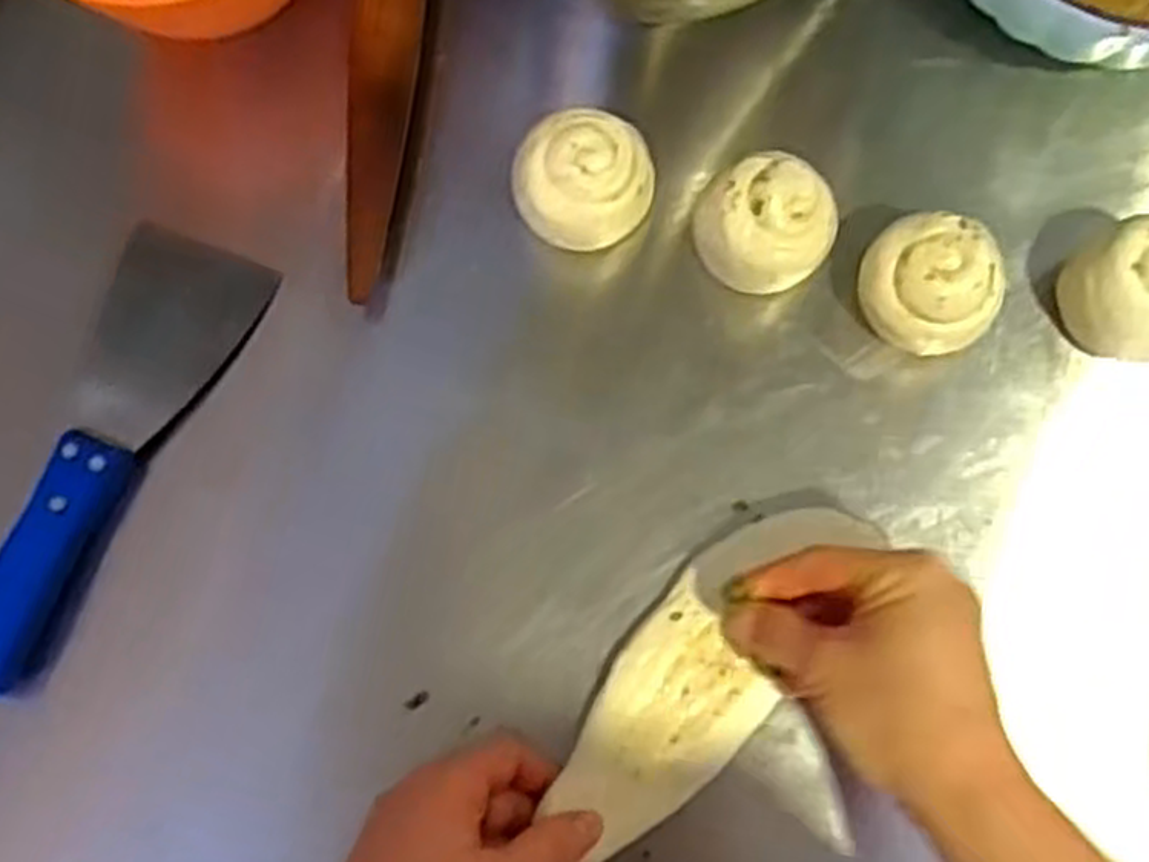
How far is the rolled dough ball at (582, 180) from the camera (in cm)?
50.7
